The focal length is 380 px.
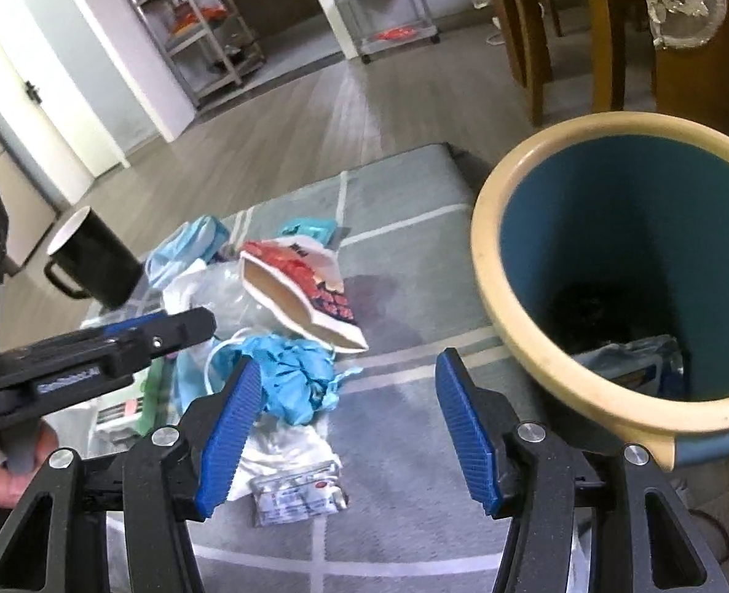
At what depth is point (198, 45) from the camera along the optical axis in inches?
81.45

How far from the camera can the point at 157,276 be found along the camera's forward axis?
313mm

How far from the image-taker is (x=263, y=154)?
1.113 meters

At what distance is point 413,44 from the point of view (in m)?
1.332

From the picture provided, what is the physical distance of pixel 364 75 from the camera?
1.255 meters

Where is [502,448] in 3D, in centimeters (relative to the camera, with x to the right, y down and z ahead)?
(3.1, 3.4, 7.6)

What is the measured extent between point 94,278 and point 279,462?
1.108ft

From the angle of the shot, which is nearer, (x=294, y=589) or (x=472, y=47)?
(x=294, y=589)

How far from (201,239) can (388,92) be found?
0.982 m

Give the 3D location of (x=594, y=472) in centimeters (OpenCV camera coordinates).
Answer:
(5.3, 4.1, 6.9)

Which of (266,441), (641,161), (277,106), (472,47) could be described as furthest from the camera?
(277,106)

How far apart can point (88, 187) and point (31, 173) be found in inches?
20.91

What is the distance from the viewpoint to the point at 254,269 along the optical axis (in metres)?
0.198

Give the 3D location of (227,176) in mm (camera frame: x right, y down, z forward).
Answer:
(-442, -382, 1118)

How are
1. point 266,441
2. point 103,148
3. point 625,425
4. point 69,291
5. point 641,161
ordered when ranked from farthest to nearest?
point 103,148 → point 69,291 → point 641,161 → point 266,441 → point 625,425

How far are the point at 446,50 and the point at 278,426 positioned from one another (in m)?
1.417

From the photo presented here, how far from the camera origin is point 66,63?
1349mm

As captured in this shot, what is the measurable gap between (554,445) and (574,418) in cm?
12.0

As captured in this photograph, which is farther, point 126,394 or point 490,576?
point 126,394

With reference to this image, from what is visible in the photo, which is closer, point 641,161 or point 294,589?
point 294,589

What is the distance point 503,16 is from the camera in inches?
27.26

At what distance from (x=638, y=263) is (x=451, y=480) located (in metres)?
0.308

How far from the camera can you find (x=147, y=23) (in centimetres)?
155.4
